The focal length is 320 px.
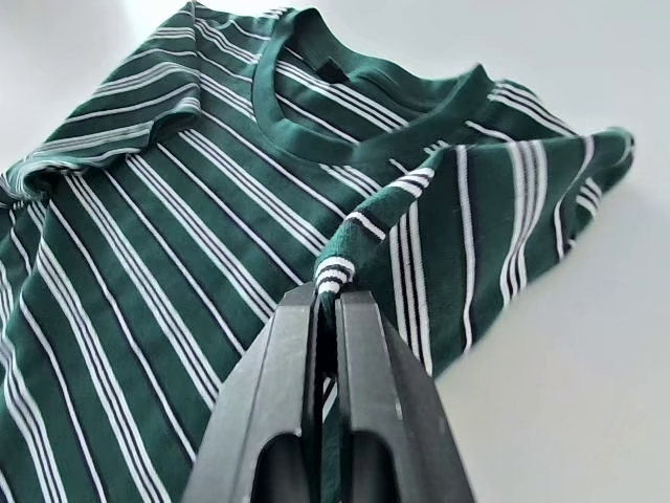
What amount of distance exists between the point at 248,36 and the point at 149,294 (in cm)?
20.4

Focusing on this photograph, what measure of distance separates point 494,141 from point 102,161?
23.2 cm

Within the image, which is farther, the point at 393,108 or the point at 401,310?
the point at 393,108

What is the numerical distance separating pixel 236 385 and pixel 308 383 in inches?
0.57

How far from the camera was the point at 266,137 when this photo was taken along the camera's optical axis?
0.192 m

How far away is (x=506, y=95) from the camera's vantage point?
6.03 inches

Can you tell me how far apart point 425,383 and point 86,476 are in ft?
0.474

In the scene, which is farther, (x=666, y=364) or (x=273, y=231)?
(x=273, y=231)

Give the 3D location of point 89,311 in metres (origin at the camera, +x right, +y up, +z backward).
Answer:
(-0.125, -0.021, -0.164)

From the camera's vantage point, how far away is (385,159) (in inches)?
6.43

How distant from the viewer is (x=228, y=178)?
7.28 inches

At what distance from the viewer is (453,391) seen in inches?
4.50

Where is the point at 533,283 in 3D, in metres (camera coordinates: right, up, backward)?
(0.077, -0.005, -0.123)

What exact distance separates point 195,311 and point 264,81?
15.5 cm

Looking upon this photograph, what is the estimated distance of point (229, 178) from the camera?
185mm

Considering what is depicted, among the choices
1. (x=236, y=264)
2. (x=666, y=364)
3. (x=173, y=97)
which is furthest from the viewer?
(x=173, y=97)

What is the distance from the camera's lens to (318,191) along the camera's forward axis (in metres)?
0.166

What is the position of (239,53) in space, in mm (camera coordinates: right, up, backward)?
(-68, 158, -233)

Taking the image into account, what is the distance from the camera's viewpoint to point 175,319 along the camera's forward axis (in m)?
0.150

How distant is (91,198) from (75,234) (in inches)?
1.03

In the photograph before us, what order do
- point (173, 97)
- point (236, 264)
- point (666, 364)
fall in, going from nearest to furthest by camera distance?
point (666, 364) → point (236, 264) → point (173, 97)

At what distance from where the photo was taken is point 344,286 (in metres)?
0.095

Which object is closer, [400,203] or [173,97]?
[400,203]
